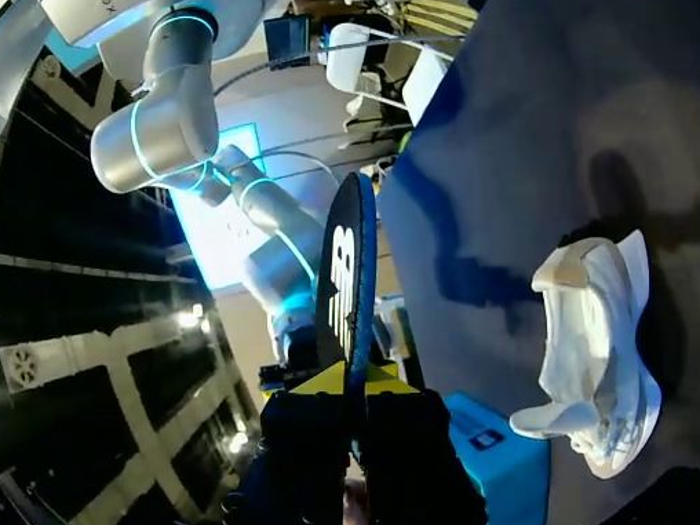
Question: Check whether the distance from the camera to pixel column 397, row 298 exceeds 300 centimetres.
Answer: nope

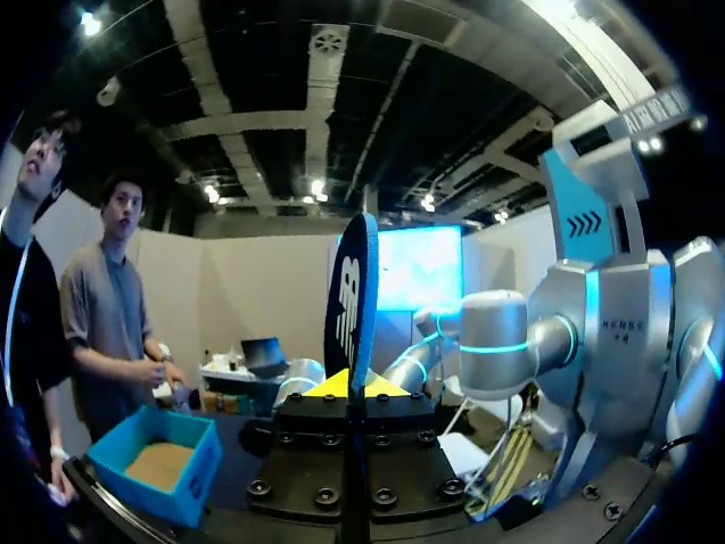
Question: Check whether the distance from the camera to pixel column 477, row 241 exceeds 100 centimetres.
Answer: yep

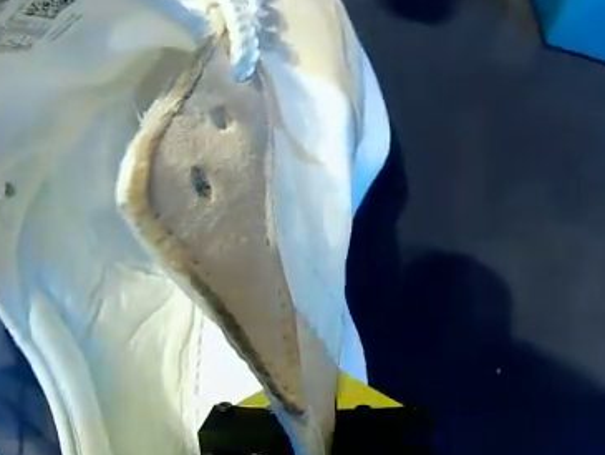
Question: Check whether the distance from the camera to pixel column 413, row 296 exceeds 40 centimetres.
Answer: nope

